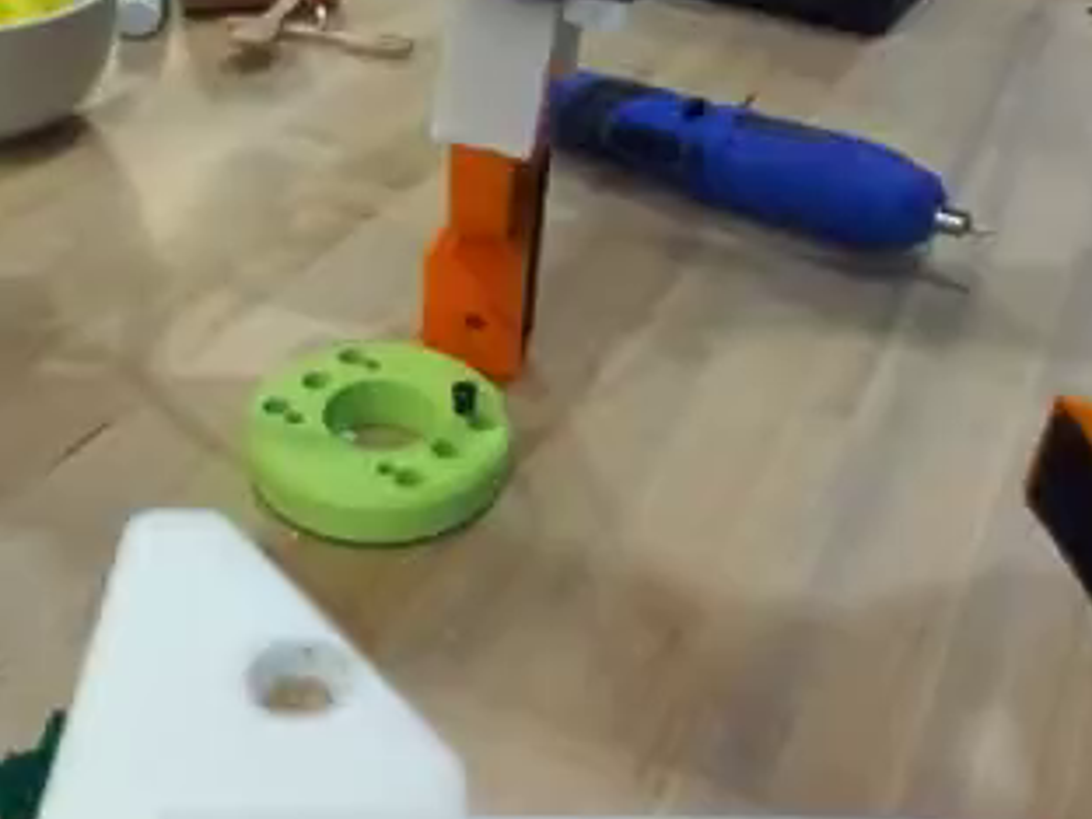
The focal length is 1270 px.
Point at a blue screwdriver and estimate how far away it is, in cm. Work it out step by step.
Pixel: (827, 183)
Edge pixels: (745, 216), (775, 119)
Size in pixels = sqrt((775 - 745)^2 + (216 - 119)^2) = 102 px
Physical size: about 4.4 cm
Distance = focal length * physical size / size in pixels = 1270 * 4.4 / 102 = 54.8 cm
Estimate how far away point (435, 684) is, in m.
0.360
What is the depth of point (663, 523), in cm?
41.6
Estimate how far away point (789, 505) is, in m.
0.427
